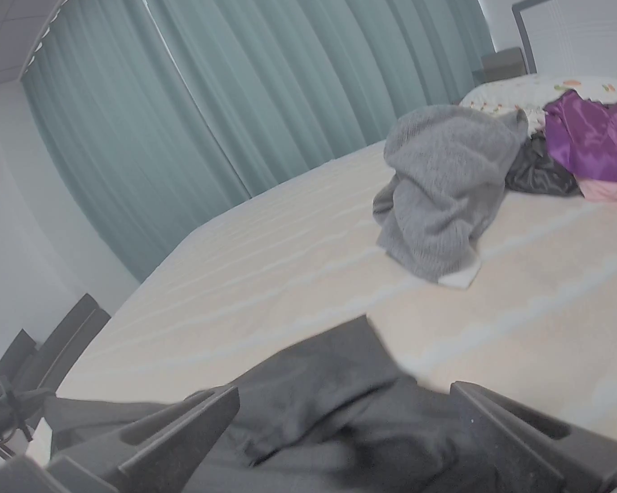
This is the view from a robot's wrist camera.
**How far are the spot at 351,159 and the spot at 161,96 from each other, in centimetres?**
~130.5 cm

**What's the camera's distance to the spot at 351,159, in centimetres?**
~84.5 cm

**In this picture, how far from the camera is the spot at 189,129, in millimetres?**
~1315 mm

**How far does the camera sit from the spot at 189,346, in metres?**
~0.286 m

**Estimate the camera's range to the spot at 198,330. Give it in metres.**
~0.309 m

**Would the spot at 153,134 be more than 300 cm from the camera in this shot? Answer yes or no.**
No

